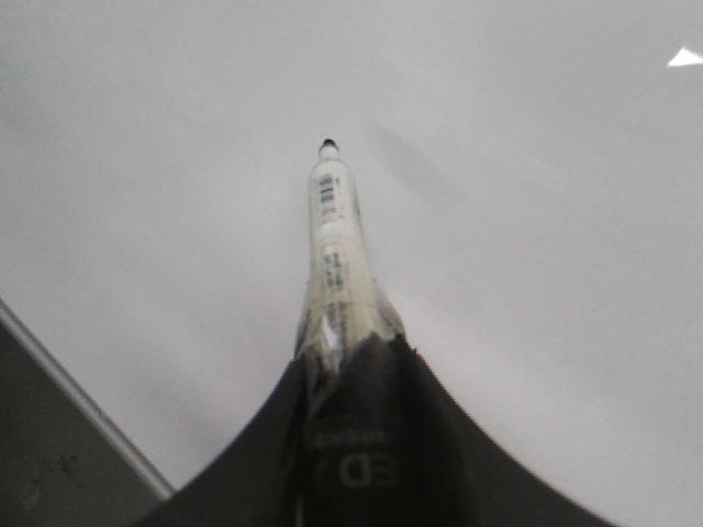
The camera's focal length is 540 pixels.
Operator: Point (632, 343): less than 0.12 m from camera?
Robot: No.
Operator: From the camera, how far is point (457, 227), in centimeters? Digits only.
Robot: 24.7
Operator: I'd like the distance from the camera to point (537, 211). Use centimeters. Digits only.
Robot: 23.3
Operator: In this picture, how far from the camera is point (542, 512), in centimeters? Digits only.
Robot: 6.4
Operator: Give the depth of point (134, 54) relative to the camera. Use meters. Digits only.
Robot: 0.304
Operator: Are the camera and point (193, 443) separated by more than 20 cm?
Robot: Yes.
